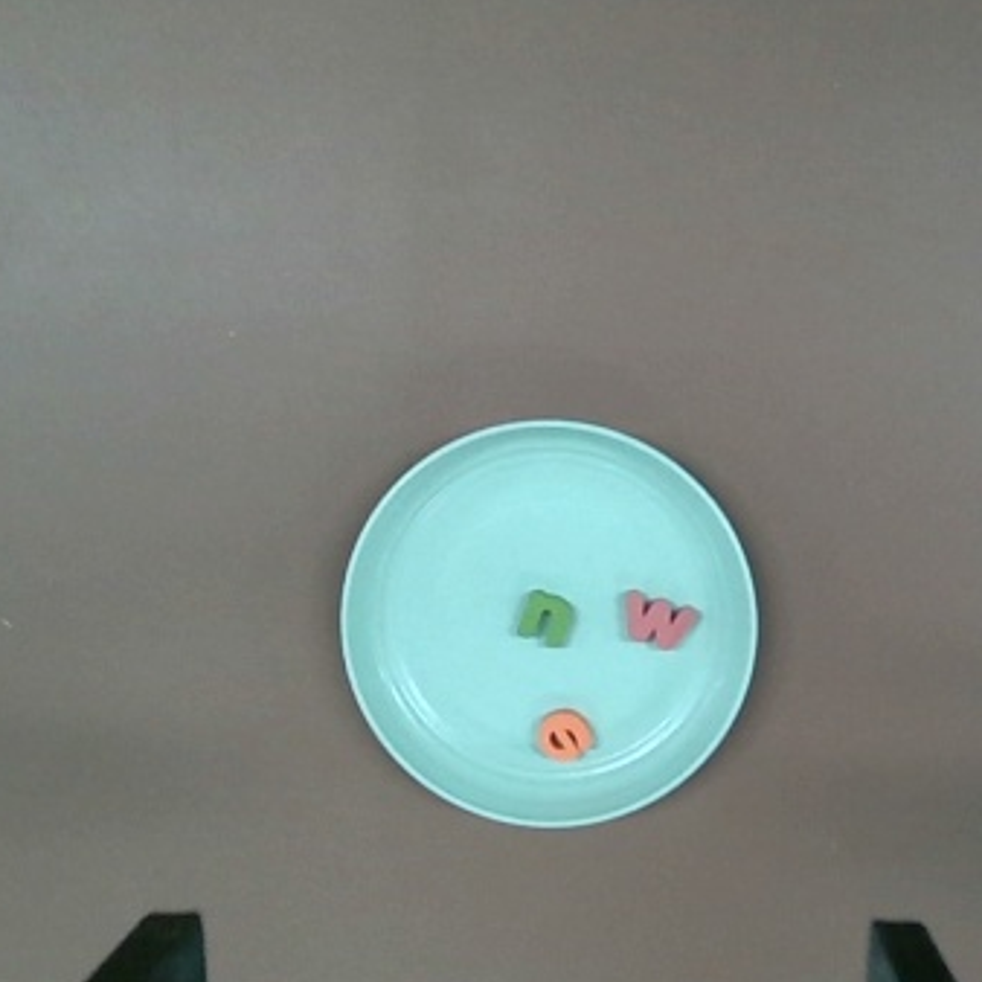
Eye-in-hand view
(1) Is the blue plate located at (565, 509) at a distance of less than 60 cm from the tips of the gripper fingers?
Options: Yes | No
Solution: Yes
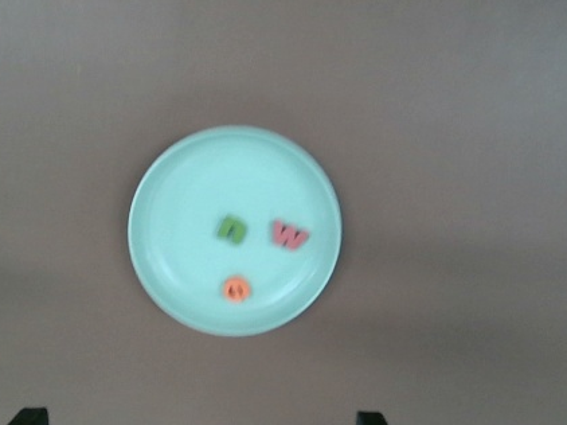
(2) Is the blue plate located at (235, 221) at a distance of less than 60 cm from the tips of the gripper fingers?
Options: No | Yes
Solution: Yes
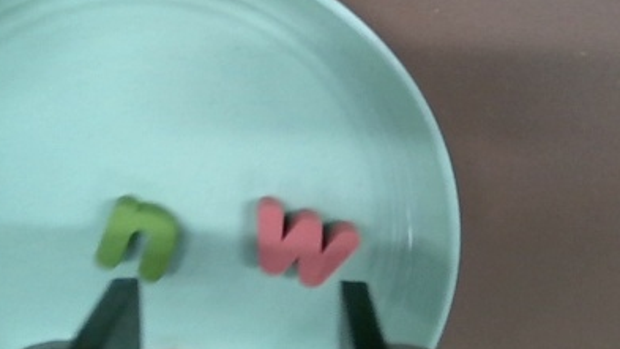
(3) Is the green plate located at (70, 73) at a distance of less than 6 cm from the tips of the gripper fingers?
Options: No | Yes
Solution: No
